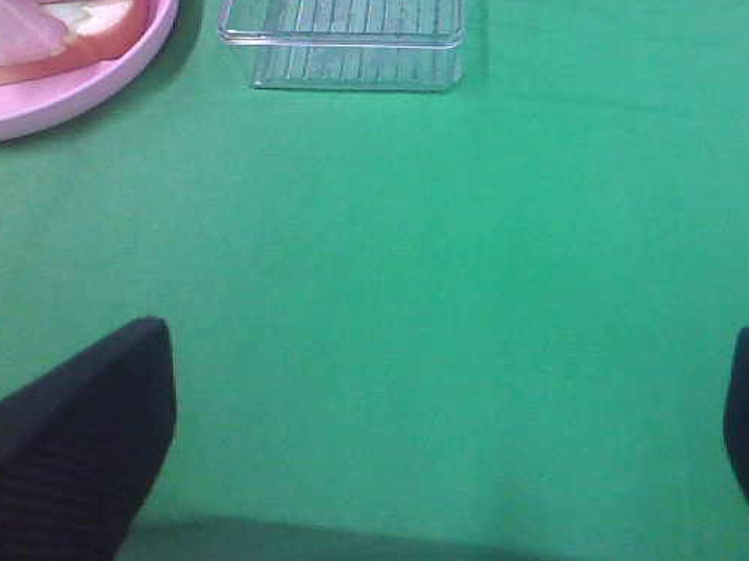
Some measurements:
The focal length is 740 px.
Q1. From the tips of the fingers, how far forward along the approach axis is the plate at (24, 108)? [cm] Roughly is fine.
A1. 30 cm.

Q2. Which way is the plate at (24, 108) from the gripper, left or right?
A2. Left.

